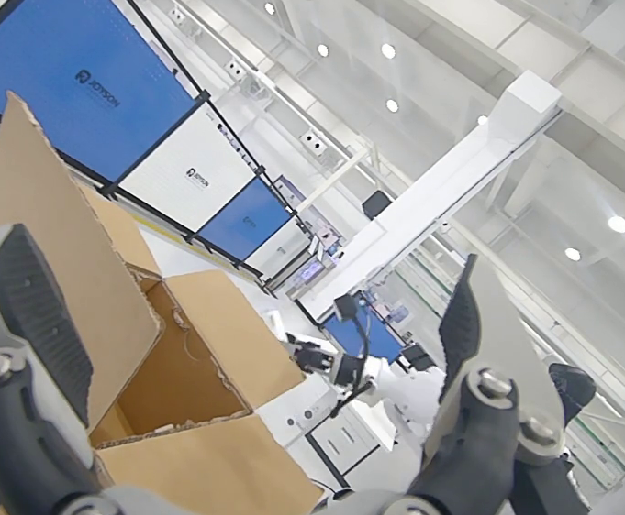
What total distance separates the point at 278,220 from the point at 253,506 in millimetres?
5197

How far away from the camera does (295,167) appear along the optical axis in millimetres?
7214

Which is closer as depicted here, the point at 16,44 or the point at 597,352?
the point at 16,44

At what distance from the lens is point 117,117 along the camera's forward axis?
285.7 centimetres

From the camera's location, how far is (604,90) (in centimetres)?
475.4

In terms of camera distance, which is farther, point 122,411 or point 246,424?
point 122,411

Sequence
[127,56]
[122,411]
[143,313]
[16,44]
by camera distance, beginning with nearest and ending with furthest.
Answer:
[143,313], [122,411], [16,44], [127,56]

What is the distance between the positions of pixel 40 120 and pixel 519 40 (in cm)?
491.7

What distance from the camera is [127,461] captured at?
0.284 m

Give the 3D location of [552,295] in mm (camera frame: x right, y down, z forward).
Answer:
(3491, 556, 6863)

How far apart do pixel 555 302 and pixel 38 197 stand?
757.1 centimetres

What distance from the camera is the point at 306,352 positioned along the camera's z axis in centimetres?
73.6

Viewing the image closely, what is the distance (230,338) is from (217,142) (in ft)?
11.280

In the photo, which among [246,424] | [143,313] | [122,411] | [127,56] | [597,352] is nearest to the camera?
[143,313]

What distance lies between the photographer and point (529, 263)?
23.143 feet

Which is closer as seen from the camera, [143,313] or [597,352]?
[143,313]

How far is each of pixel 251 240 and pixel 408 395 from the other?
15.988 feet

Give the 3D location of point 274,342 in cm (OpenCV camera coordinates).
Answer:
(-5.8, 13.3, 68.9)

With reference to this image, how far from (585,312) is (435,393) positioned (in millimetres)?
7124

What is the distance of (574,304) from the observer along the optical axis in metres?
6.766

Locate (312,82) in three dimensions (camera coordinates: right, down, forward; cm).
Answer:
(1.5, -298.4, 742.5)

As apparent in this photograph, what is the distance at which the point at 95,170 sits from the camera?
307.6cm

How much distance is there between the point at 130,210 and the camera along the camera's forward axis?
11.722 feet
